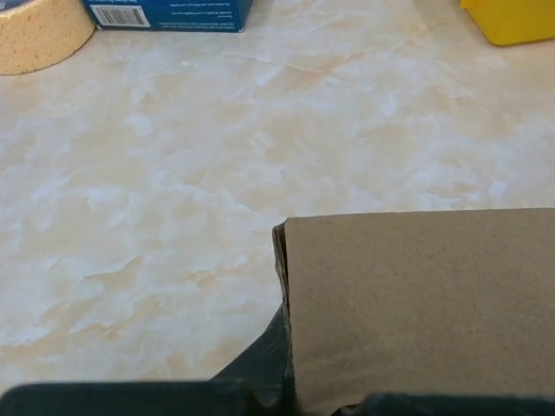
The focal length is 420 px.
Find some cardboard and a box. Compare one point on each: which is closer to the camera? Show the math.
Cardboard: pixel (492, 301), depth ~ 8.6 cm
Box: pixel (142, 15), depth ~ 29.7 cm
Depths: 8.6 < 29.7
Answer: cardboard
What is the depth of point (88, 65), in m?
0.291
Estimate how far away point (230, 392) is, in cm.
3.4
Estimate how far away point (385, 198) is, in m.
0.212
